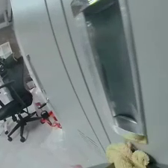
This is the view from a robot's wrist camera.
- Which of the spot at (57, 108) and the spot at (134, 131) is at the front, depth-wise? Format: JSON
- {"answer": "spot at (134, 131)"}
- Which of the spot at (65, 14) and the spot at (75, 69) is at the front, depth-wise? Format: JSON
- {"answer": "spot at (65, 14)"}
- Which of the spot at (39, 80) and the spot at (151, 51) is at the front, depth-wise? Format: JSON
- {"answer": "spot at (151, 51)"}
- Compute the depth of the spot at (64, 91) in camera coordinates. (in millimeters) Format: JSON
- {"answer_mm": 171}
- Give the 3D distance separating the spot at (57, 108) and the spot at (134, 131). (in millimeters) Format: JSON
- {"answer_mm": 247}
